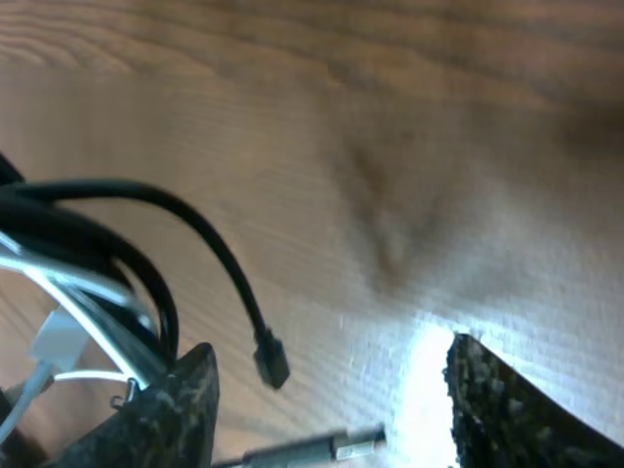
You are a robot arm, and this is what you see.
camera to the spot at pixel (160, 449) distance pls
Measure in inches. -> About 2.9 in.
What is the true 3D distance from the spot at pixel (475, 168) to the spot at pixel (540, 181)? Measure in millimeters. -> About 24 mm.
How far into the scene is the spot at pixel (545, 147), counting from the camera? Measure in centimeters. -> About 15.1 cm.
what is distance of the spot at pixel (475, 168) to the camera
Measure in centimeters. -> About 16.6 cm.
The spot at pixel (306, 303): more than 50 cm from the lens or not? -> No.
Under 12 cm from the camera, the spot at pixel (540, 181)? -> No.
